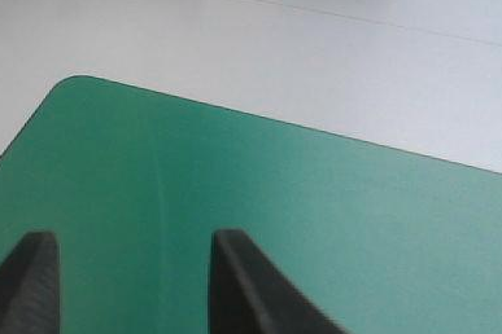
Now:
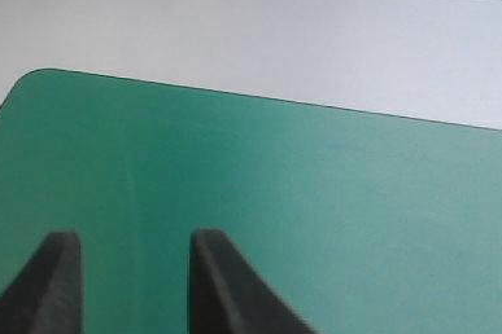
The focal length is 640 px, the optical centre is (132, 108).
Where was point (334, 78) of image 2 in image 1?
[355, 111]
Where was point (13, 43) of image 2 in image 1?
[39, 45]
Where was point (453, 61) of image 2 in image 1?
[477, 107]
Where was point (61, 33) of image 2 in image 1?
[87, 40]
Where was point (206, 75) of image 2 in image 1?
[228, 96]
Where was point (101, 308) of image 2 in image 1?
[126, 320]
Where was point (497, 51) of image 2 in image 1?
out of view
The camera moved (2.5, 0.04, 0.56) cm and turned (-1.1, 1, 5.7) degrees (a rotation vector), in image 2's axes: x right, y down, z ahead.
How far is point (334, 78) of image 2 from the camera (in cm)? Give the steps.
Same point in image 1: (355, 111)
Lens distortion: small
Corrected for the turn = (355, 111) rotated by (1.1, -1, -5.7) degrees = (341, 77)
Parallax in x = 341 - 334 = 7 px, too small to triangulate
Depth ≈ 200.7 cm
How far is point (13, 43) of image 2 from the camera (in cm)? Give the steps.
Same point in image 1: (39, 45)
Lens distortion: small
Corrected for the turn = (39, 45) rotated by (1.1, -1, -5.7) degrees = (21, 43)
Parallax in x = 21 - 13 = 8 px, too small to triangulate
Depth ≈ 225.3 cm
